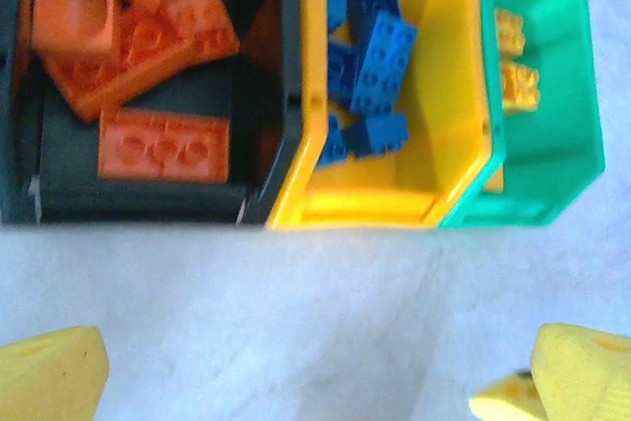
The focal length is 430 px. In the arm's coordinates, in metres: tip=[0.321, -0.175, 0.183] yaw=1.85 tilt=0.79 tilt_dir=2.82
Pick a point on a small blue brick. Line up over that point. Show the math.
Small blue brick: at (368, 0)
Going straight down, the gripper lands at: (170, 295)
Gap right in the image ~ 0.114 m
Gap up in the image ~ 0.192 m
Image right, in the arm's axes = (cos(yaw), sin(yaw)) = (cos(1.85), sin(1.85)) = (-0.276, 0.961)
Image up, in the arm's axes = (-sin(yaw), cos(yaw)) = (-0.961, -0.276)
Move = gap right * image right + gap up * image up = 0.114 * (-0.276, 0.961) + 0.192 * (-0.961, -0.276) = (-0.216, 0.057) m
New position = tip + move = (0.321, -0.175) + (-0.216, 0.057) = (0.105, -0.118) m
Distance to move = sqrt((-0.216)**2 + 0.057**2) = 0.223 m
Lined up to begin with (within 0.02 m)? 0.223 >= 0.02, so no
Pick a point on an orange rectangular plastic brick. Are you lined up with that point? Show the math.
Orange rectangular plastic brick: at (145, 144)
Going straight down, the gripper lands at: (170, 295)
Gap right in the image ~ -0.021 m
Gap up in the image ~ 0.076 m
Image right, in the arm's axes = (cos(yaw), sin(yaw)) = (cos(1.85), sin(1.85)) = (-0.276, 0.961)
Image up, in the arm's axes = (-sin(yaw), cos(yaw)) = (-0.961, -0.276)
Move = gap right * image right + gap up * image up = -0.021 * (-0.276, 0.961) + 0.076 * (-0.961, -0.276) = (-0.067, -0.041) m
New position = tip + move = (0.321, -0.175) + (-0.067, -0.041) = (0.254, -0.216) m
Distance to move = sqrt((-0.067)**2 + (-0.041)**2) = 0.079 m
Lined up (within 0.02 m)? 0.079 >= 0.02, so no
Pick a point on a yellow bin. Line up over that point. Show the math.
Yellow bin: at (459, 123)
Going straight down, the gripper lands at: (170, 295)
Gap right in the image ~ 0.149 m
Gap up in the image ~ 0.099 m
Image right, in the arm's axes = (cos(yaw), sin(yaw)) = (cos(1.85), sin(1.85)) = (-0.276, 0.961)
Image up, in the arm's axes = (-sin(yaw), cos(yaw)) = (-0.961, -0.276)
Move = gap right * image right + gap up * image up = 0.149 * (-0.276, 0.961) + 0.099 * (-0.961, -0.276) = (-0.136, 0.116) m
New position = tip + move = (0.321, -0.175) + (-0.136, 0.116) = (0.185, -0.059) m
Distance to move = sqrt((-0.136)**2 + 0.116**2) = 0.179 m
Lined up to begin with (within 0.02 m)? 0.179 >= 0.02, so no
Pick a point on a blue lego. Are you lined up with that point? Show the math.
Blue lego: at (375, 136)
Going straight down, the gripper lands at: (170, 295)
Gap right in the image ~ 0.111 m
Gap up in the image ~ 0.094 m
Image right, in the arm's axes = (cos(yaw), sin(yaw)) = (cos(1.85), sin(1.85)) = (-0.276, 0.961)
Image up, in the arm's axes = (-sin(yaw), cos(yaw)) = (-0.961, -0.276)
Move = gap right * image right + gap up * image up = 0.111 * (-0.276, 0.961) + 0.094 * (-0.961, -0.276) = (-0.121, 0.081) m
New position = tip + move = (0.321, -0.175) + (-0.121, 0.081) = (0.200, -0.094) m
Distance to move = sqrt((-0.121)**2 + 0.081**2) = 0.146 m
Lined up (within 0.02 m)? 0.146 >= 0.02, so no
